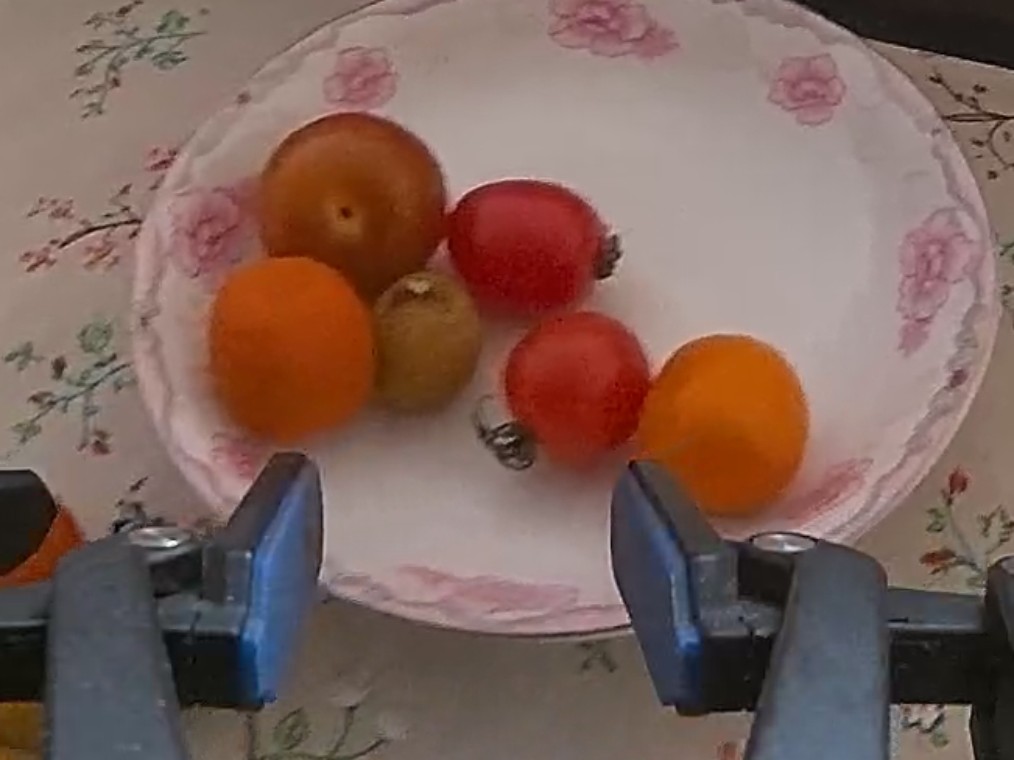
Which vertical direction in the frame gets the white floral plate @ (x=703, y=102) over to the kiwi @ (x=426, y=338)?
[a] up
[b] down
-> b
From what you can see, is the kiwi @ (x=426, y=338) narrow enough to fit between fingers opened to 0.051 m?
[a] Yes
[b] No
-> a
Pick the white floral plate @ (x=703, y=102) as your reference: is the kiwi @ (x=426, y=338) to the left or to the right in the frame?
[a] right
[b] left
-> b
